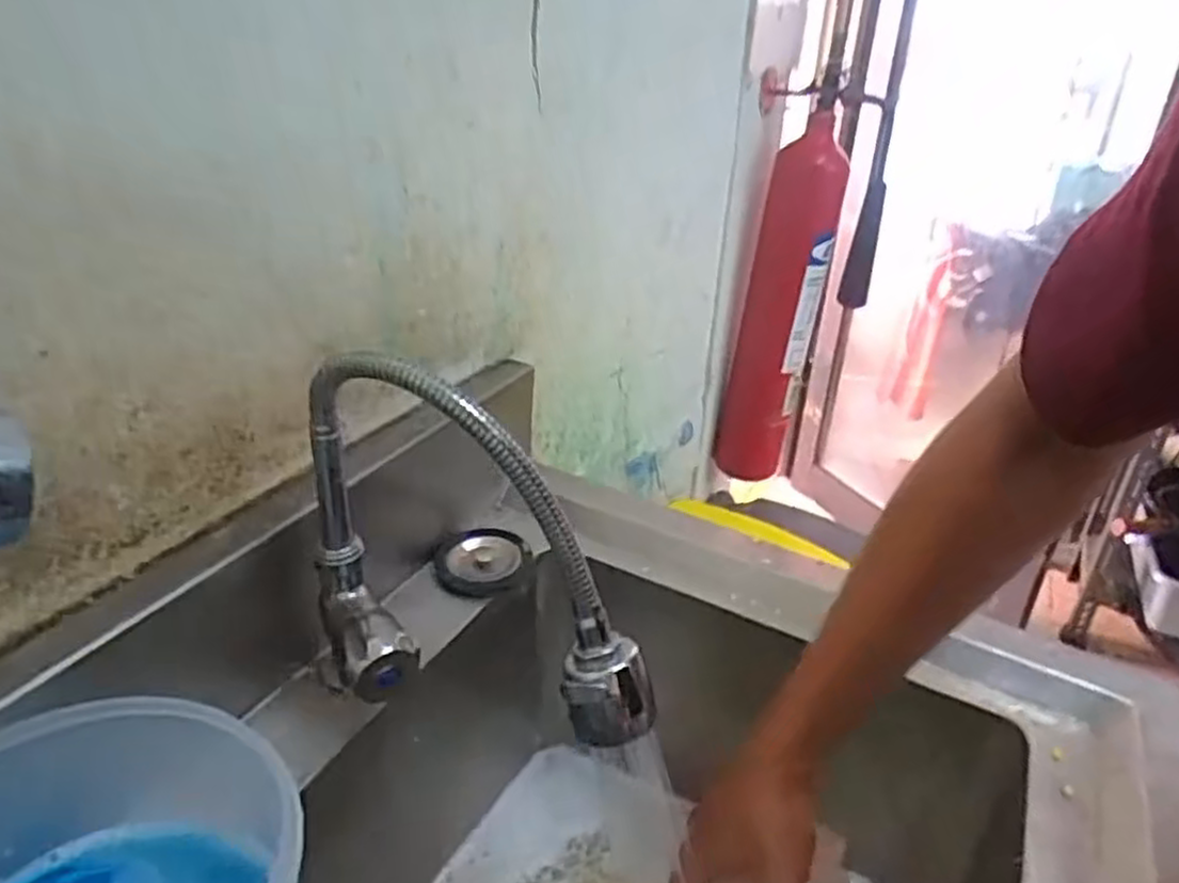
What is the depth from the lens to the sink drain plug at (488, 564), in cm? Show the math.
Opposite edges: (432, 562), (532, 562)
Physical size across the line of sight ~ 8.3 cm
Size in the image = 532 - 432 = 100 px
Focal length ~ 810 px
Depth = focal length * physical size / size in the image = 810 * 8.3 / 100 = 67.2 cm
